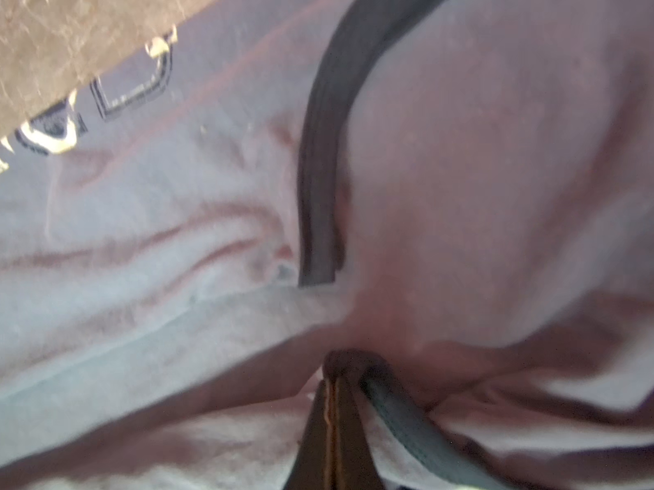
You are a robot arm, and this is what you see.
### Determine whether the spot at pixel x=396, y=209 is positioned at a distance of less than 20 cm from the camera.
Yep

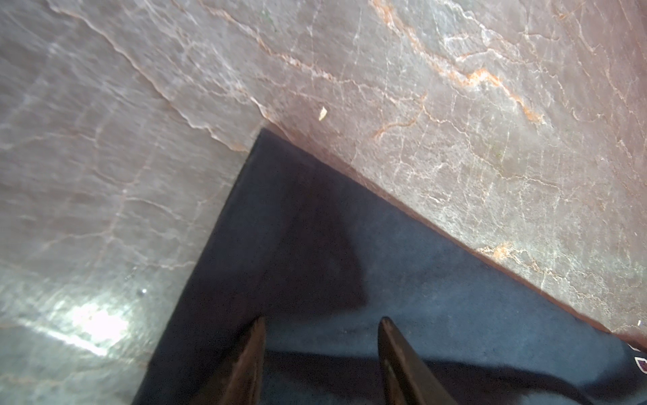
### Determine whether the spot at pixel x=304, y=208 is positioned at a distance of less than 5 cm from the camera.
Nope

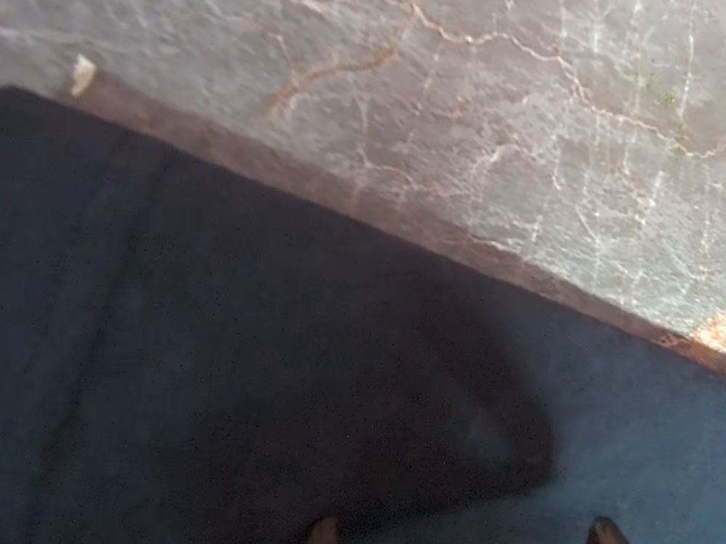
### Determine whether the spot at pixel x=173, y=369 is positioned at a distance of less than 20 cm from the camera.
Yep

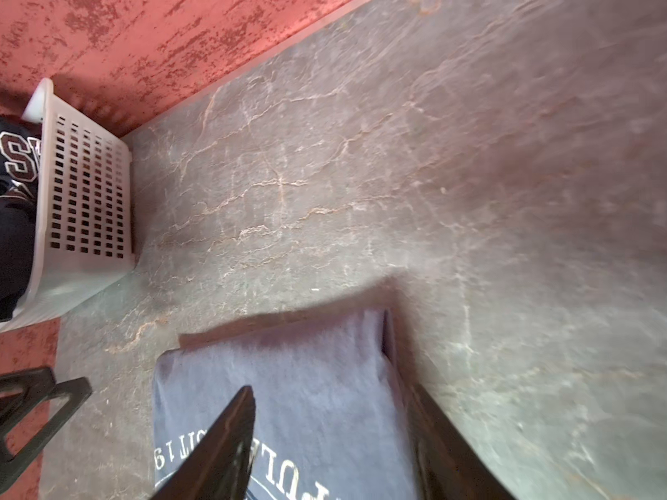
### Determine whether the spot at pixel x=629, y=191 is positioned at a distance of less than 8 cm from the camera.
Nope

